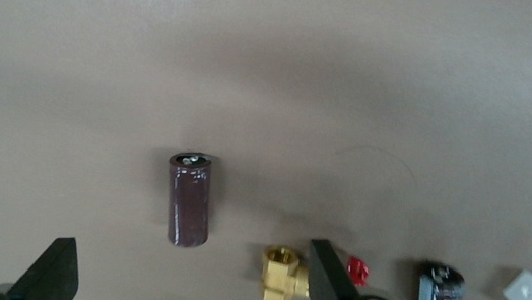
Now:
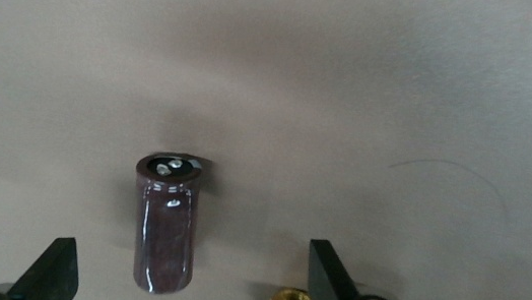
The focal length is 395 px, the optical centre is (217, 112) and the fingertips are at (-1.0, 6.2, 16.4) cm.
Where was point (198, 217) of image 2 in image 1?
[210, 193]
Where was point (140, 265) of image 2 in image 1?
[172, 228]
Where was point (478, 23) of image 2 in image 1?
[394, 55]
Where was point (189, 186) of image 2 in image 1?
[204, 170]
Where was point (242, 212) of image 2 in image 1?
[240, 187]
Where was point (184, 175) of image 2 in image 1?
[200, 163]
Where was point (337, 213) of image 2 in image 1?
[305, 187]
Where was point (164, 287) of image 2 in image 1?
[189, 242]
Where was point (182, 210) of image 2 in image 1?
[200, 186]
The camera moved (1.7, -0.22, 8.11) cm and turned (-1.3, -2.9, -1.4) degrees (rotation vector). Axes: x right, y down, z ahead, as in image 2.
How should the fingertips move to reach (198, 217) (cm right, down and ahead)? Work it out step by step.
Same point in image 1: (210, 193)
Lens distortion: small
With the camera's turn undone = (210, 193) rotated by (1.3, 2.9, 1.4) degrees = (228, 184)
Shift in y = 184 - 217 = -33 px
Pixels from centre = 184 - 112 = 72 px
Depth = (focal length * move down - pixels from centre * move ahead) / shift = (395 * (-0.22) - 72 * 8.11) / (-33) = (-86.9 - 583.92) / (-33) = -670.82 / (-33) = 20.3 cm
Right of the camera = (x - centre x) * depth / focal length = (198 - 217) * 20.3 / 395 = -1.0 cm
Down from the camera = (y - centre y) * depth / focal length = (217 - 112) * 20.3 / 395 = 5.4 cm
Offset = (right, down, depth) - fingertips = (-1.0, 5.4, 20.3) - (-1.0, 6.2, 16.4) = (0.0, -0.8, 3.9) cm
Between the fingers? no
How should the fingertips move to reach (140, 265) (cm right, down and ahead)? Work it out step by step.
Same point in image 1: (172, 228)
Lens distortion: small
With the camera's turn undone = (172, 228) rotated by (1.3, 2.9, 1.4) degrees = (190, 217)
Shift in x = 190 - 140 = 50 px
Pixels from centre = 190 - 217 = -27 px
Depth = (focal length * move right - pixels from centre * move ahead) / shift = (395 * 1.7 - (-27) * 8.11) / 50 = (671.5 - (-218.97)) / 50 = 890.47 / 50 = 17.8 cm
Right of the camera = (x - centre x) * depth / focal length = (140 - 217) * 17.8 / 395 = -3.5 cm
Down from the camera = (y - centre y) * depth / focal length = (265 - 112) * 17.8 / 395 = 6.9 cm
Offset = (right, down, depth) - fingertips = (-3.5, 6.9, 17.8) - (-1.0, 6.2, 16.4) = (-2.5, 0.7, 1.4) cm
Between the fingers? maybe
